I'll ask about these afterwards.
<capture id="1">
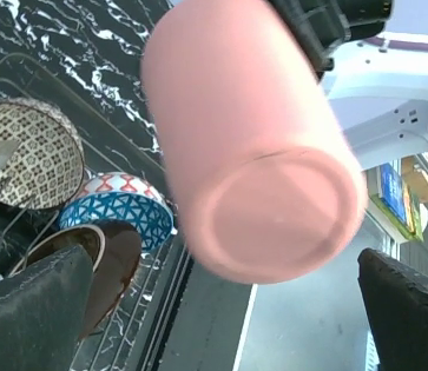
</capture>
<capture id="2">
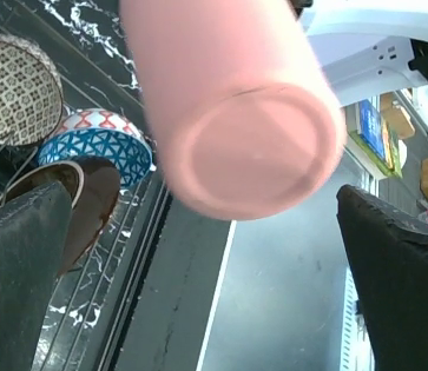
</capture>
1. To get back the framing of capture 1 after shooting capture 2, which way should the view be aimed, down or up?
up
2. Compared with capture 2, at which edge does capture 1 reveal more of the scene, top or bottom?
top
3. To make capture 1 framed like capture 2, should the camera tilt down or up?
down
